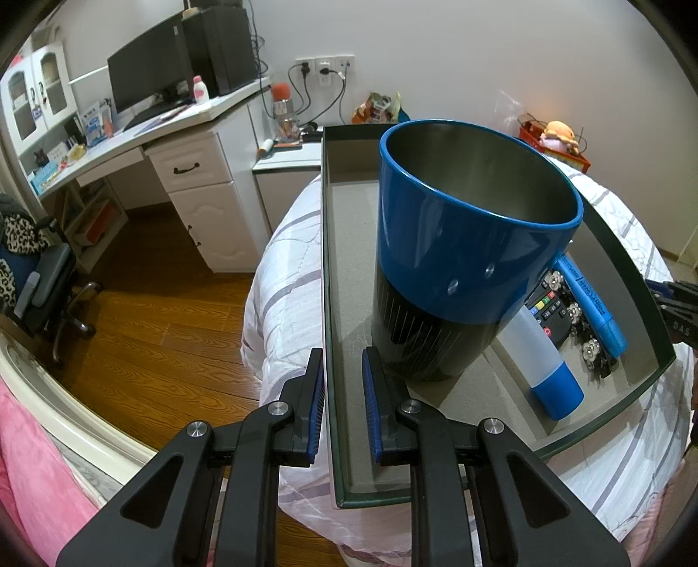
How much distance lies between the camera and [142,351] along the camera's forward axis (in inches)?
36.03

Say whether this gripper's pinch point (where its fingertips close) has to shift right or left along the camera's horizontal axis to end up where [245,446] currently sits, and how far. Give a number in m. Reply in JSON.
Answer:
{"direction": "left", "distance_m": 0.026}

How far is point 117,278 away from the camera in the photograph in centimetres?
120.4

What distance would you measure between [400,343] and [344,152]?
204mm

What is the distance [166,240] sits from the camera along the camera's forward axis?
1.34 m

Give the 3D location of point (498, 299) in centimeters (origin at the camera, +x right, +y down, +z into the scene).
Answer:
(4.8, 0.4, 7.2)

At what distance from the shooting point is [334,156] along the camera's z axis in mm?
242

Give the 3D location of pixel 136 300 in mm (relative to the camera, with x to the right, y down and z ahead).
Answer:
(-1058, 70, 1091)

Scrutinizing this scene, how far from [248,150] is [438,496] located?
3.355 ft

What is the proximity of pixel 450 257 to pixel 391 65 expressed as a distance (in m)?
1.16

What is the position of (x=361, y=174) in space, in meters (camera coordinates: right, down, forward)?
(0.020, -0.113, 0.256)

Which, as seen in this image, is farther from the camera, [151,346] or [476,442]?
[151,346]

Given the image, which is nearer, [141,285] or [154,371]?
[154,371]

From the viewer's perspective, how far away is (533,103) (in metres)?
0.75

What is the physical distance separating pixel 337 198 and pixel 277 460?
217 mm

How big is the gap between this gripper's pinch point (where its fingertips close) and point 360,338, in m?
0.03

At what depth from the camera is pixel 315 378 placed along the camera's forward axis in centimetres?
9.3

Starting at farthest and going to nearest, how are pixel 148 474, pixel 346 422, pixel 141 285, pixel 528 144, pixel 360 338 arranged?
pixel 141 285, pixel 528 144, pixel 360 338, pixel 346 422, pixel 148 474

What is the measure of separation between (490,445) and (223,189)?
3.010ft

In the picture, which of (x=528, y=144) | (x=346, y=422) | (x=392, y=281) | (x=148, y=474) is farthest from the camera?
(x=528, y=144)

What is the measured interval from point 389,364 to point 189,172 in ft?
2.90

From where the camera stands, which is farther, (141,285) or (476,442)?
(141,285)

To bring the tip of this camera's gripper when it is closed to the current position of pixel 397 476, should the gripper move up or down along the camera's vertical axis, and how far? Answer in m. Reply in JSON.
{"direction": "down", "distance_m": 0.058}

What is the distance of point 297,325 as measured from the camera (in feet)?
0.54

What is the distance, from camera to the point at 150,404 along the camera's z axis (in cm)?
77.5

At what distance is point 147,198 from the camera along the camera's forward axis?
1.49 m

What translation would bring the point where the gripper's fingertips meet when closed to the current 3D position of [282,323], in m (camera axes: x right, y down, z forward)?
(-0.038, -0.011, 0.037)
